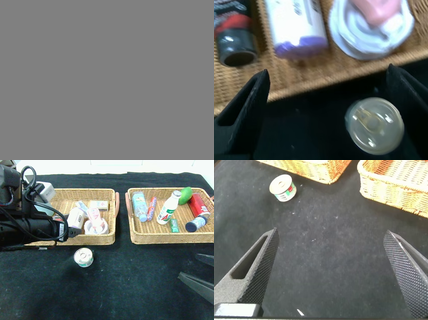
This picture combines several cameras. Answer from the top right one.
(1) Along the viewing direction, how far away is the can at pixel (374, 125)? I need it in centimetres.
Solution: around 20.1 cm
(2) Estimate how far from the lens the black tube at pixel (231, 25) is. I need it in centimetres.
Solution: around 18.3 cm
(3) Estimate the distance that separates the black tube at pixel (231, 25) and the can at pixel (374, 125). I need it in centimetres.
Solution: around 20.6 cm
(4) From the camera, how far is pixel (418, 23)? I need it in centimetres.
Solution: around 23.0 cm
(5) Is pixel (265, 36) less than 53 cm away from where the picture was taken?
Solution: yep
